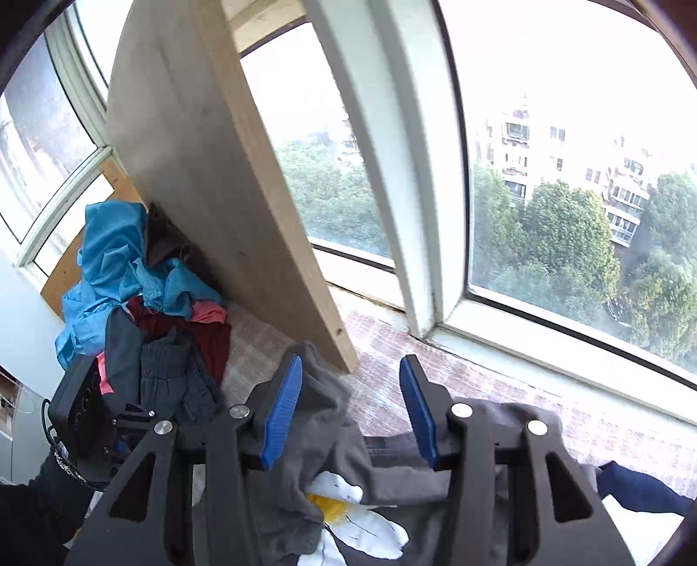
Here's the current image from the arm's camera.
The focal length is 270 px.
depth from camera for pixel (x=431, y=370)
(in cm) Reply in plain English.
The distance from the camera to pixel (x=431, y=370) is 25.7 centimetres.
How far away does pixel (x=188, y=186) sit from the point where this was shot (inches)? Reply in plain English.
The estimated depth of pixel (x=188, y=186) from the camera is 7.9 inches.
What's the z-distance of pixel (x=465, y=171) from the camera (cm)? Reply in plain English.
The camera sees pixel (x=465, y=171) at a depth of 17.0 centimetres.
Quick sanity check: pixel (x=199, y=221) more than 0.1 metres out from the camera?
yes
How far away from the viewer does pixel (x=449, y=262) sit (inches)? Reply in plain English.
The depth of pixel (x=449, y=262) is 8.5 inches.
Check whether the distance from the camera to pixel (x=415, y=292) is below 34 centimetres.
yes
